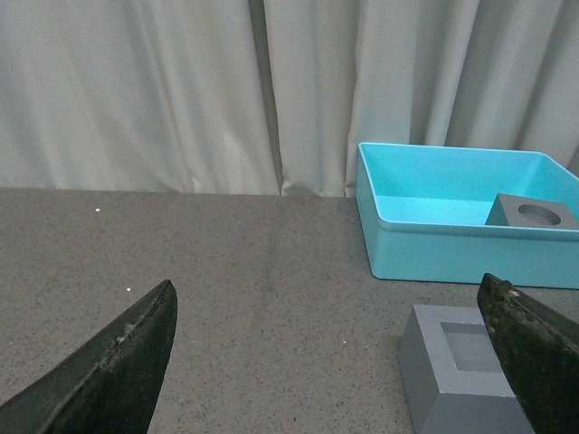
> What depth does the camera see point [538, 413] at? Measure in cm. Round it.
approximately 8 centimetres
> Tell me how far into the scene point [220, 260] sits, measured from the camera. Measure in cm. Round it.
approximately 51 centimetres
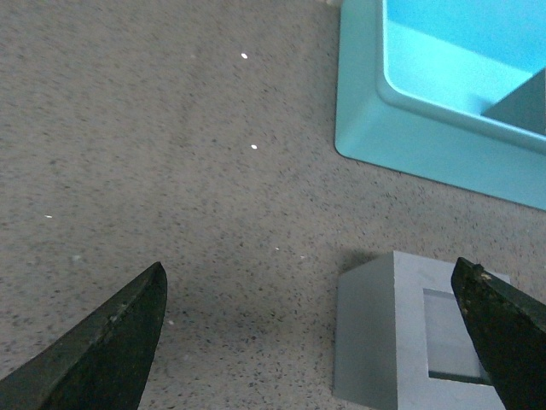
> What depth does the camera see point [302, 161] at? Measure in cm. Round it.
approximately 32 centimetres
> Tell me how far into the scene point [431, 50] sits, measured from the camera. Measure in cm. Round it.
approximately 43 centimetres
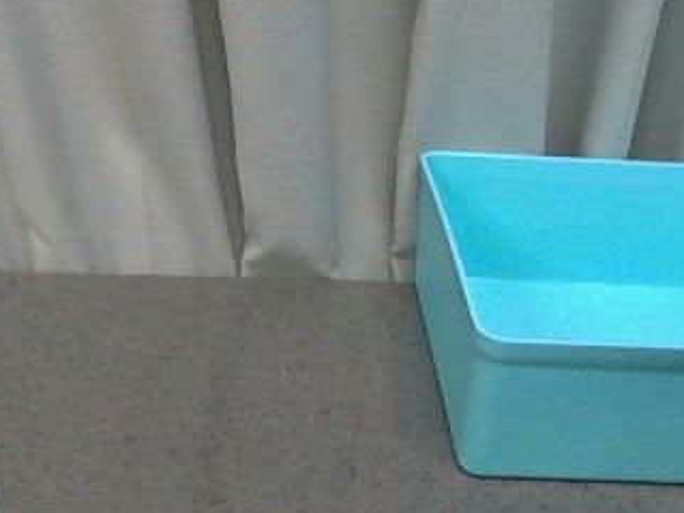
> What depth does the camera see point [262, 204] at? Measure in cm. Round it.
approximately 62 centimetres
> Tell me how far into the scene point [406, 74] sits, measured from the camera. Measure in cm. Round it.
approximately 62 centimetres
